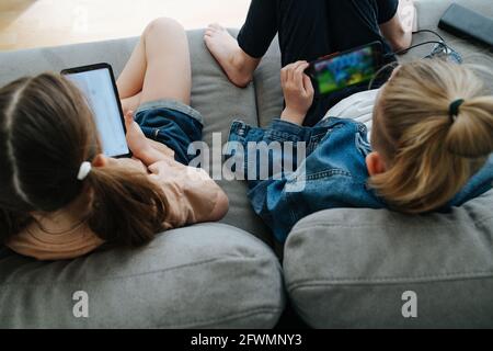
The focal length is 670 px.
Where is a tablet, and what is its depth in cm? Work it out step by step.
Location: (103, 105)
Opposite edges: (87, 66), (123, 156)
Size in the image = √((123 - 87)² + (156 - 66)²) = 97 px
True size ≈ 16.0 cm
Depth = focal length · true size / size in the image = 670 · 16.0 / 97 = 110.5 cm
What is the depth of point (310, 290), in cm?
88.4
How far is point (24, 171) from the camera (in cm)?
85.4
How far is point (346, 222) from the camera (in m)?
0.912
